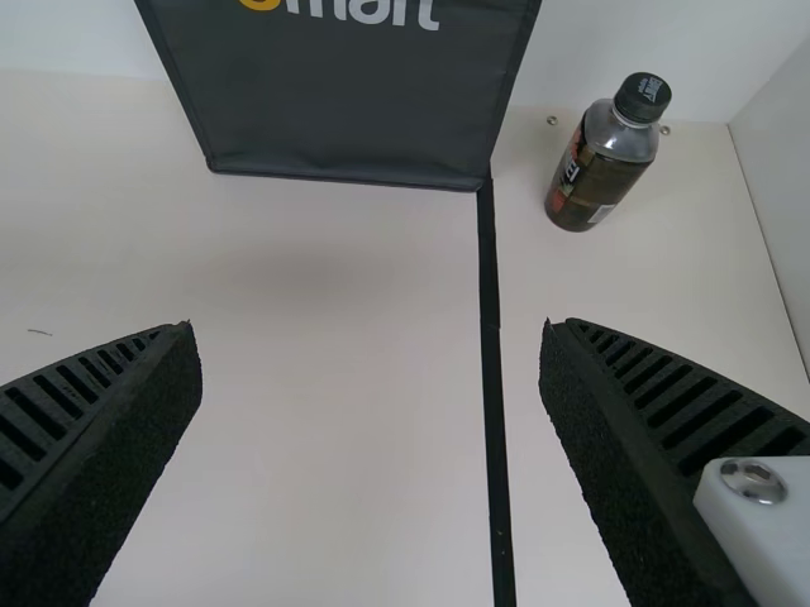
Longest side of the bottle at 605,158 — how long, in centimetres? 16.6 cm
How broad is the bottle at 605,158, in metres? 0.072 m
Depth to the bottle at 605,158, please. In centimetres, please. 43.1 cm
